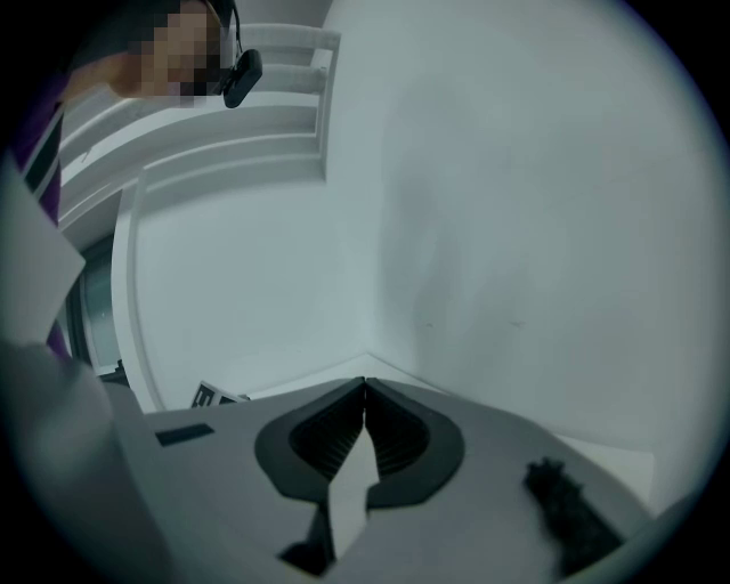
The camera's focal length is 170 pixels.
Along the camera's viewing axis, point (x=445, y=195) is 0.24 meters out.
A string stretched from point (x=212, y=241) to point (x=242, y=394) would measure 0.61 meters.
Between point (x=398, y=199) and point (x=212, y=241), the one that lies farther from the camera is point (x=212, y=241).
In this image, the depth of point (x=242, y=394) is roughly 0.53 meters.
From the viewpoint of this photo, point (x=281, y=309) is 0.63 meters away.
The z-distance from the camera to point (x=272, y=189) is 0.65 meters.
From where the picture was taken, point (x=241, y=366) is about 0.54 meters away.
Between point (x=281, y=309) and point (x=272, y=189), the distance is 0.53 meters.
